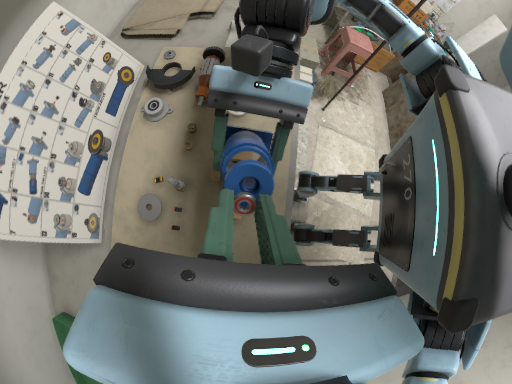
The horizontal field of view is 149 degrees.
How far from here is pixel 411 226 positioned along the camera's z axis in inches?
10.99

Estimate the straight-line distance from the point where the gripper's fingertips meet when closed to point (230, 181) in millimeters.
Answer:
31

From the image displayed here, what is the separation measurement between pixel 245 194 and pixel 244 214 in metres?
0.017

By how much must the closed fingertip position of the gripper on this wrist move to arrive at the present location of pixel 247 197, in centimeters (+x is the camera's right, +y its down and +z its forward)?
(0.3, -0.4, -0.7)

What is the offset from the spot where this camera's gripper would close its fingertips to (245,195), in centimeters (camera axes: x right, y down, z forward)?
(0.1, -0.6, -0.8)

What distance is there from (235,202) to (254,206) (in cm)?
1.5

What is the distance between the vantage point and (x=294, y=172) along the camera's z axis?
39.6 cm

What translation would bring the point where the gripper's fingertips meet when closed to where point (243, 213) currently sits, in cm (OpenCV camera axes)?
(-0.1, 0.8, -0.1)

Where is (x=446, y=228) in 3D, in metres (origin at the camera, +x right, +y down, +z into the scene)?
(0.249, 0.048, 0.165)

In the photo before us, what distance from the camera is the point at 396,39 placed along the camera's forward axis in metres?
0.229

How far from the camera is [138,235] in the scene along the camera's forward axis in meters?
0.319

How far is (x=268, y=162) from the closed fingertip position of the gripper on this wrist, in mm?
76

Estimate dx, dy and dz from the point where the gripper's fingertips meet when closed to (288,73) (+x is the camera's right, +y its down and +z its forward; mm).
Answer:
(43, -133, 25)

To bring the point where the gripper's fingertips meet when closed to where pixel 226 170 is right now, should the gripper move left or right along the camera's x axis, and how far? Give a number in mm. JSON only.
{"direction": "left", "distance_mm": 23}

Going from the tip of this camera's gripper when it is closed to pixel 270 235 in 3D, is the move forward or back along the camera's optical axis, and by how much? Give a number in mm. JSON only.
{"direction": "back", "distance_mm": 49}

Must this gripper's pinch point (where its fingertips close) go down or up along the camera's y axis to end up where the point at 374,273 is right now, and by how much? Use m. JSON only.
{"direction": "down", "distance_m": 0.026}

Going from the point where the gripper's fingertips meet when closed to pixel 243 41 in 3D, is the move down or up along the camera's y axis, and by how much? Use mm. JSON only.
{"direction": "up", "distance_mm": 113}

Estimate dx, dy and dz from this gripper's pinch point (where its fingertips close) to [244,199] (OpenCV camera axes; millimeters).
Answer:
(0, -3, -6)

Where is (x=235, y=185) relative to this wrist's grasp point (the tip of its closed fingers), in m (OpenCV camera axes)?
(-0.009, -0.014, 0.023)

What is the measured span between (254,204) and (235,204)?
0.014m
